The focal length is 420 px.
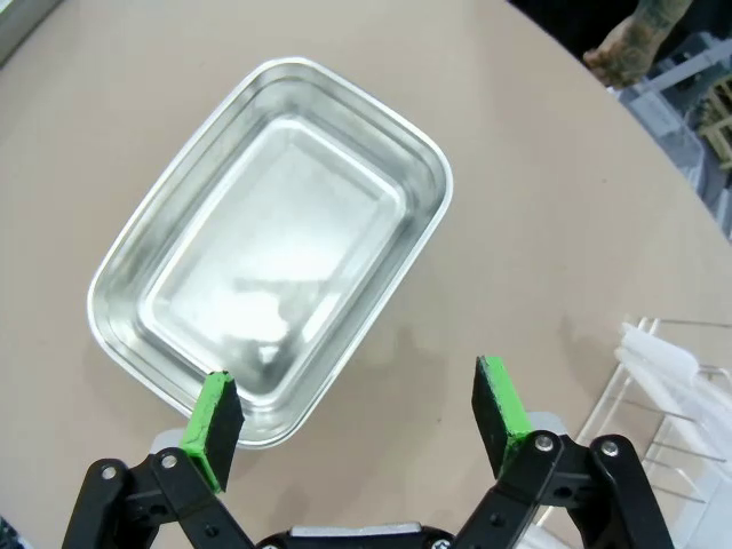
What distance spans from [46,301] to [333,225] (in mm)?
202

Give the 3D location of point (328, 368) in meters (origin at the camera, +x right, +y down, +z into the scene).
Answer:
(-0.023, 0.047, 0.219)

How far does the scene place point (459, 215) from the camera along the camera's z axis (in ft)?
0.891

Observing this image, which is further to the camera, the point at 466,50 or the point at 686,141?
the point at 686,141

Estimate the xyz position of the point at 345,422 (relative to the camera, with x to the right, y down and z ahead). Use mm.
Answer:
(-15, 86, 244)

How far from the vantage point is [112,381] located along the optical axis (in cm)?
22.0

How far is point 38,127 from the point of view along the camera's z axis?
0.737 ft

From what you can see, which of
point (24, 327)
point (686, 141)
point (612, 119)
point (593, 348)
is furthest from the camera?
point (686, 141)

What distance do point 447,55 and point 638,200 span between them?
20.7 cm

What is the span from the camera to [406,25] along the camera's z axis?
28.1cm

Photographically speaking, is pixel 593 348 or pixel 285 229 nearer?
pixel 285 229

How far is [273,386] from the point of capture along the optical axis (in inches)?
9.35

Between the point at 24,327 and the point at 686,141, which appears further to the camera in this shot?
the point at 686,141

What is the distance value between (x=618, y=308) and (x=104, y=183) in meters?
0.389

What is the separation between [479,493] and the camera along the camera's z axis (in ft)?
0.842

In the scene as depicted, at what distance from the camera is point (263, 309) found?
0.241m

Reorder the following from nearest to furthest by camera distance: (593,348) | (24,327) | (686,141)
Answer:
(24,327)
(593,348)
(686,141)

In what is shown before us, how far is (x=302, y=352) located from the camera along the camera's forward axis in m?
0.242

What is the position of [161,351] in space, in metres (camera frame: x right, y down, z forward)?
(-0.126, 0.042, 0.227)

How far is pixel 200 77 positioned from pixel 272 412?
228mm

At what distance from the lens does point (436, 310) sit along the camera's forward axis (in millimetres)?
262

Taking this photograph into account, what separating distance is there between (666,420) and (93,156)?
50.4cm

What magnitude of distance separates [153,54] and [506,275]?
0.301 m
